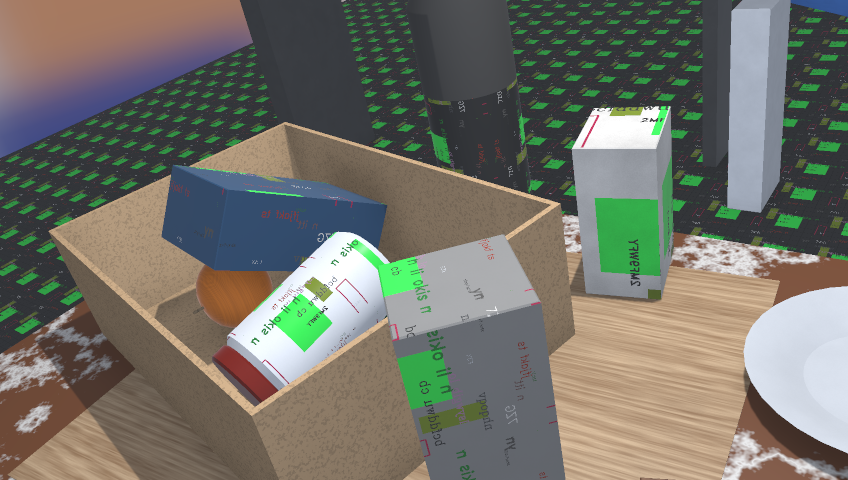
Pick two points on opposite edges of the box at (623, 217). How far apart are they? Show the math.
Physical size: about 15.6 cm
Endpoints: (621, 107), (625, 296)
Apparent size = sqrt((625 - 621)^2 + (296 - 107)^2) = 189 px
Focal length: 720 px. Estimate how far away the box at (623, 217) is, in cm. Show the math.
Distance = focal length * physical size / apparent size = 720 * 15.6 / 189 = 59.4 cm
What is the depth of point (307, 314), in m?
0.526
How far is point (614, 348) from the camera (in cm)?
55.3
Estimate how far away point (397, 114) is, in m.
3.760
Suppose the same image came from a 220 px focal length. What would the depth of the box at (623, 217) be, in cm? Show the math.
Distance = focal length * physical size / apparent size = 220 * 15.6 / 189 = 18.2 cm
